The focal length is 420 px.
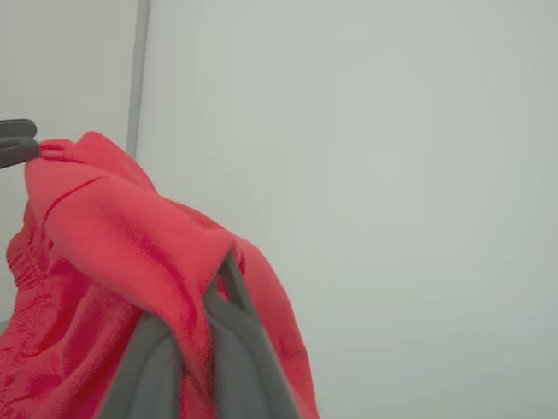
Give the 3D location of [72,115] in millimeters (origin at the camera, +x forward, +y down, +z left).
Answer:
(801, -196, 416)

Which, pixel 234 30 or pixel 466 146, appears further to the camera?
pixel 234 30

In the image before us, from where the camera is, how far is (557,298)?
59.8 cm

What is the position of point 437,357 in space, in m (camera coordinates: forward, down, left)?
(0.677, 0.220, -0.227)

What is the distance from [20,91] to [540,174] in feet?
2.61

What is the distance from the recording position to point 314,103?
0.71m

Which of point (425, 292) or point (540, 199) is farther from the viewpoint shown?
point (425, 292)

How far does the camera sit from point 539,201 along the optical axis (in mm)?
595

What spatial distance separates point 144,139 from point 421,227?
22.66 inches

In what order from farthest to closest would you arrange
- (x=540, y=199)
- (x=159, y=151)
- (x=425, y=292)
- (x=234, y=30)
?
(x=159, y=151) > (x=234, y=30) > (x=425, y=292) > (x=540, y=199)

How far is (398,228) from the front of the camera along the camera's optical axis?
67.8cm

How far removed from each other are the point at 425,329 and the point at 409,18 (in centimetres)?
43.7

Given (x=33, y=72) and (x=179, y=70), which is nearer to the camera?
(x=33, y=72)

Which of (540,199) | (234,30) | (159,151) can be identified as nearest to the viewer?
(540,199)

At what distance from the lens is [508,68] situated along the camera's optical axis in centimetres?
58.9

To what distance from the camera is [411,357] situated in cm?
69.5

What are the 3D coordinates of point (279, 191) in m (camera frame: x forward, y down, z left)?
(0.763, -0.031, 0.002)

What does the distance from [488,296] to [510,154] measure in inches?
7.39

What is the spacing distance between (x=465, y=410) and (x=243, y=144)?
0.54 metres

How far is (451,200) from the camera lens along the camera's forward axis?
641 mm

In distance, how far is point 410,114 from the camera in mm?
649

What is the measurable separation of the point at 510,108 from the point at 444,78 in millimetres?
86

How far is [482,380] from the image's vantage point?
2.139ft
